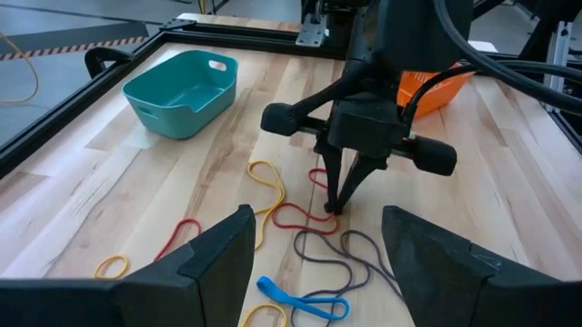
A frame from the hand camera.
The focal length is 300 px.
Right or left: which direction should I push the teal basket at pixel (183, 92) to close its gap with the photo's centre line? right
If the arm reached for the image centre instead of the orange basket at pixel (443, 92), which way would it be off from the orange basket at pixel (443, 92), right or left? left
